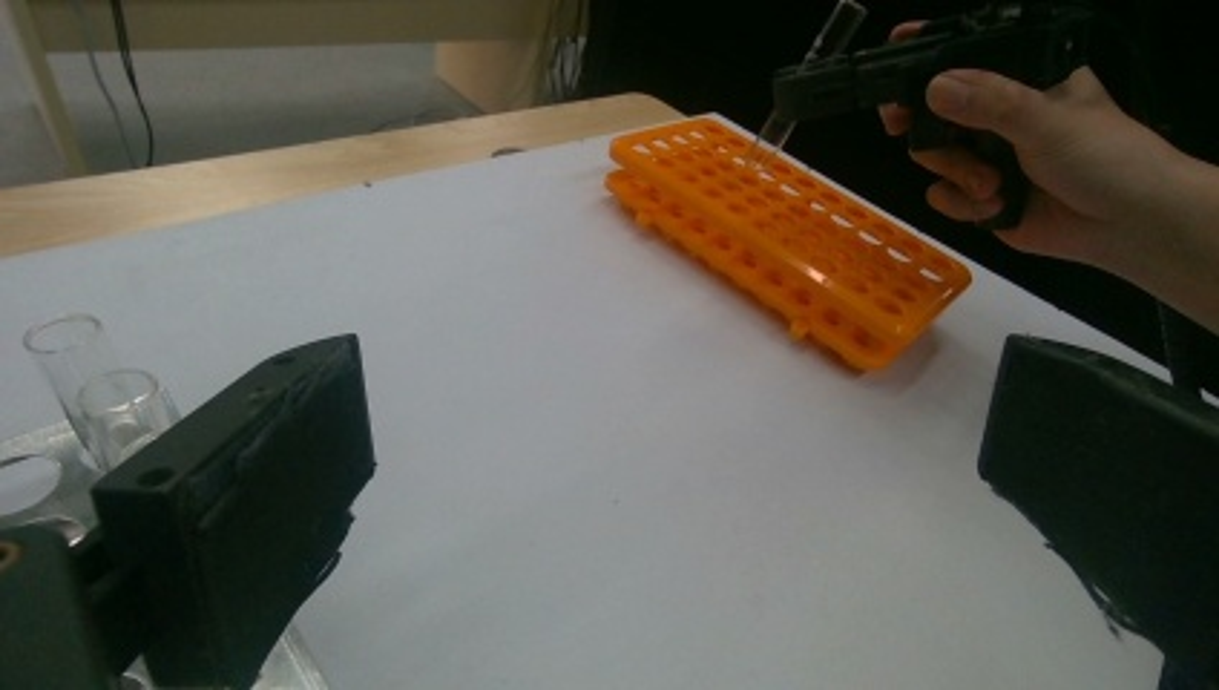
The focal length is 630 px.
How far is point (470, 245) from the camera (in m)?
0.400
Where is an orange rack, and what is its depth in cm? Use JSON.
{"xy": [792, 240], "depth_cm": 39.7}
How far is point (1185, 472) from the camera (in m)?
0.066
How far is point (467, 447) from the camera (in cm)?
28.6
